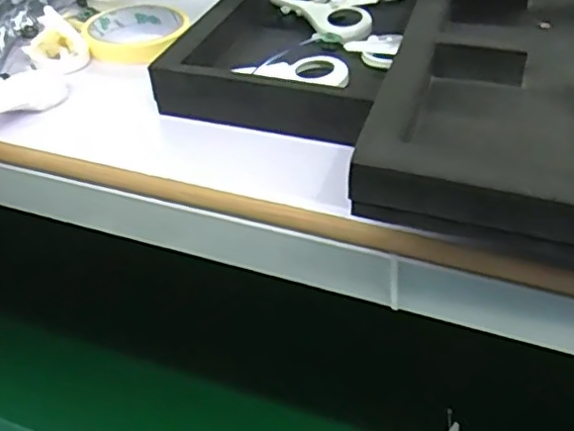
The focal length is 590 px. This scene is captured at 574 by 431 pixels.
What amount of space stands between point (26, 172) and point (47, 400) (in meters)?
0.57

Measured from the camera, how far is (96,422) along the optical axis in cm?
85.3

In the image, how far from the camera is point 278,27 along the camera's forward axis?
497 millimetres

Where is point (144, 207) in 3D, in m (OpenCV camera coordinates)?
(-0.091, -0.005, 0.379)

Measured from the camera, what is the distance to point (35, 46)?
477 millimetres

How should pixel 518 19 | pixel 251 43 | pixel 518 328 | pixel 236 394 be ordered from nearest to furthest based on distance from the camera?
1. pixel 518 328
2. pixel 518 19
3. pixel 251 43
4. pixel 236 394

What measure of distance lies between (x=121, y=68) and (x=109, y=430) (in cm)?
57.6

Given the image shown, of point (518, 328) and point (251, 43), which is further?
point (251, 43)

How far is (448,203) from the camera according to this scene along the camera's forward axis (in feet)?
0.84

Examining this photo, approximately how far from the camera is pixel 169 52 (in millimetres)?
414

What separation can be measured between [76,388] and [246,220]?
0.63 m

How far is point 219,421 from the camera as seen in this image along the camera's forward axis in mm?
804

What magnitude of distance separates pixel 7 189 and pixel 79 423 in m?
0.55

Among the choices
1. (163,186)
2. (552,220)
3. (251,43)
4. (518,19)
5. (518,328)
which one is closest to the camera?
(552,220)

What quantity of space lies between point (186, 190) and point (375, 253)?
119 millimetres

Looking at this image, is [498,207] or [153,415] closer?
[498,207]

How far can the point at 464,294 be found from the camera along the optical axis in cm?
32.5

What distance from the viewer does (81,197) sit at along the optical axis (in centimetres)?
39.6

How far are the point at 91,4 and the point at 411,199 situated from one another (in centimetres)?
42.7

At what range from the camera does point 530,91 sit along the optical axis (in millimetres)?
336

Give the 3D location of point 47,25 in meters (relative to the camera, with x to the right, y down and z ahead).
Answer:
(-0.209, -0.166, 0.518)

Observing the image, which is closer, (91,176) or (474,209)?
(474,209)

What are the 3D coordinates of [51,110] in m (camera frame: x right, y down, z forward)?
(-0.171, -0.077, 0.432)
